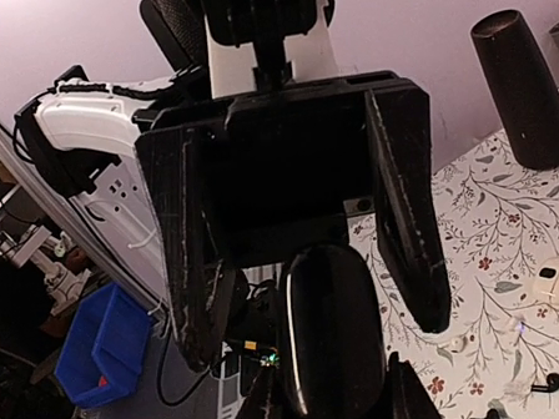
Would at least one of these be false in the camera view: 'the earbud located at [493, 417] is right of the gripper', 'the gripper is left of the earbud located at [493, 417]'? no
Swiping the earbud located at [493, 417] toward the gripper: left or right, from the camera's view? left
